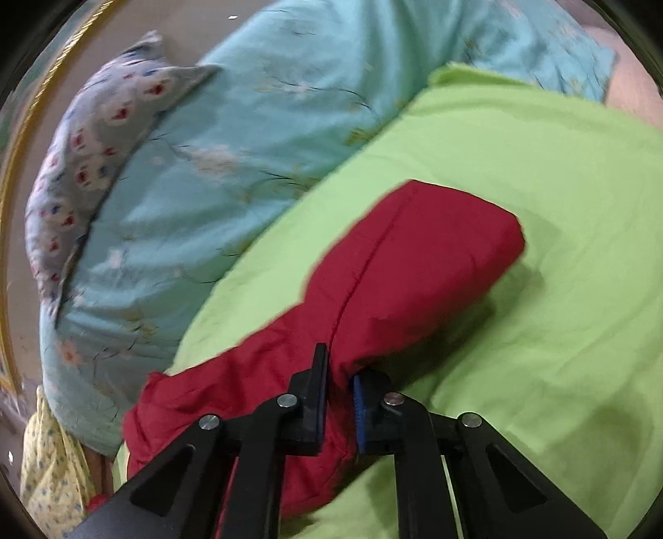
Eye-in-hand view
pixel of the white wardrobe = not in this picture
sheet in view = yep
